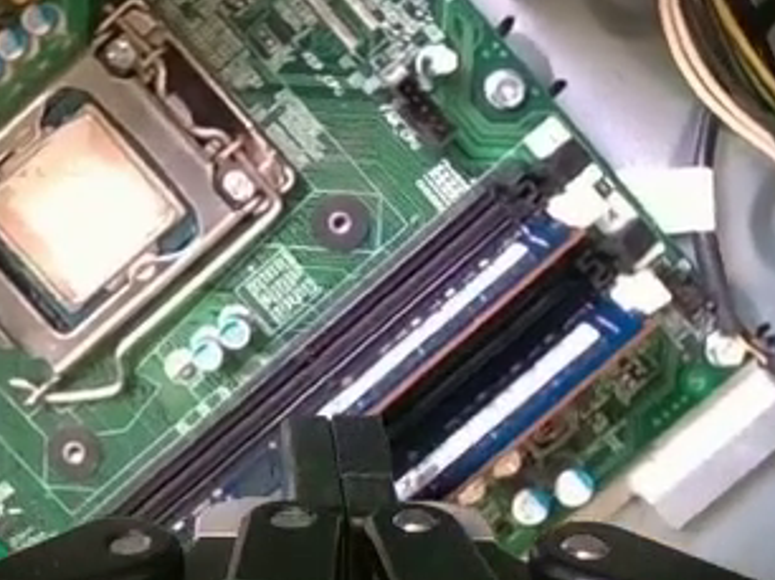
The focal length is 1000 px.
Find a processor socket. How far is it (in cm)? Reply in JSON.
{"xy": [130, 173], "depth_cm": 20.3}
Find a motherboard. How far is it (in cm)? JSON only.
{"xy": [16, 132], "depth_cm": 20.3}
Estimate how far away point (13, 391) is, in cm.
21.2
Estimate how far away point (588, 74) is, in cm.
21.5
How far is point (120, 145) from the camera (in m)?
0.203
